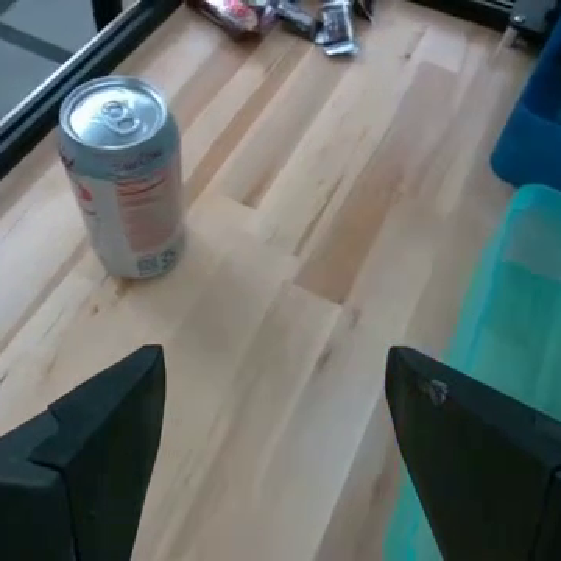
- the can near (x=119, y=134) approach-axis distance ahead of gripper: 166 mm
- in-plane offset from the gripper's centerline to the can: Left: 69 mm and up: 40 mm
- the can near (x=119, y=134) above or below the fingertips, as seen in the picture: Above
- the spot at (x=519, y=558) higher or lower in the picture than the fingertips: Lower
